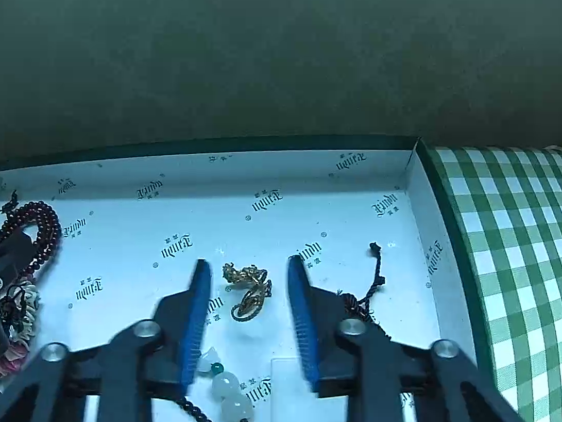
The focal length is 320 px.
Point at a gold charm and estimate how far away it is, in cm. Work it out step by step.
Pixel: (252, 277)
Endpoints: (244, 266), (255, 316)
Apparent size = √((255 - 244)² + (316 - 266)²) = 51 px
Actual size ≈ 2.6 cm
Depth = focal length × actual size / apparent size = 320 × 2.6 / 51 = 16.3 cm
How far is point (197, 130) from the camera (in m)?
0.40
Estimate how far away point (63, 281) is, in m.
0.17
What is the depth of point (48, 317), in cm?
15.1
